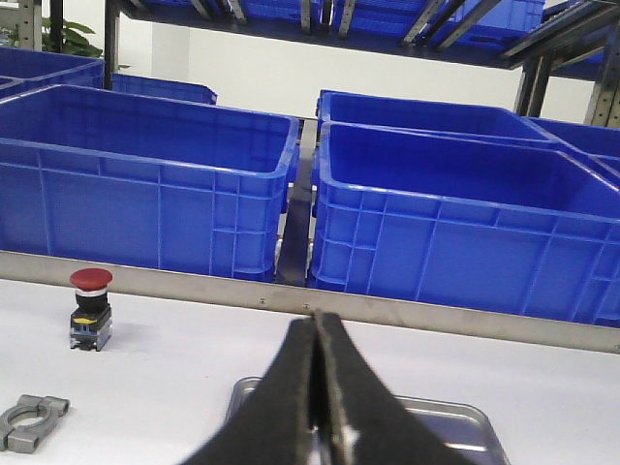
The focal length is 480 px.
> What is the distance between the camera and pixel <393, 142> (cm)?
82.6 centimeters or so.
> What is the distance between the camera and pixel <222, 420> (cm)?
41.0 centimeters or so.
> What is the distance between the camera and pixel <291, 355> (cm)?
9.3 centimeters or so.
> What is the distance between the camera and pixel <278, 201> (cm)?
58.3 centimeters or so.
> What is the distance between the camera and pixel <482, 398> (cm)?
48.7 centimeters or so.
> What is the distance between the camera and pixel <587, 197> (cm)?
71.4 centimeters or so.
